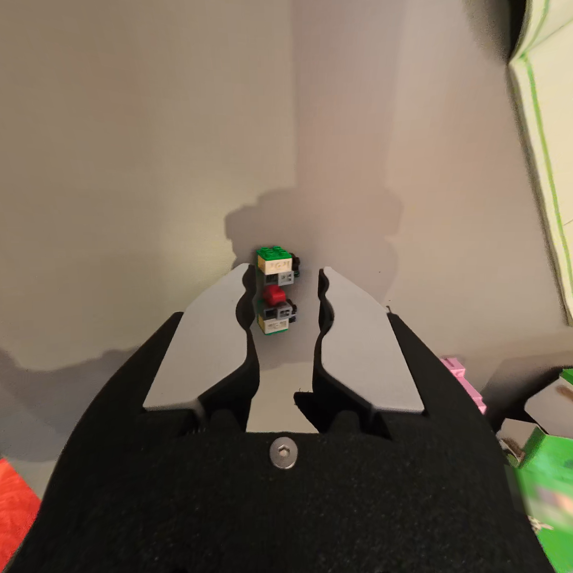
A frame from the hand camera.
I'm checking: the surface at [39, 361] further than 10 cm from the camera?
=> yes
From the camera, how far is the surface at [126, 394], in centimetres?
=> Depth: 6.4 cm.
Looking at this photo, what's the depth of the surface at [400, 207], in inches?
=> 5.7 in.
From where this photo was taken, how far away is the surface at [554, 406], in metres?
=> The surface at [554, 406] sits about 0.199 m away.
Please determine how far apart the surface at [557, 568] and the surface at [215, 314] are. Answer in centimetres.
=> That's roughly 37.4 cm.
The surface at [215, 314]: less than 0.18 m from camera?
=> yes
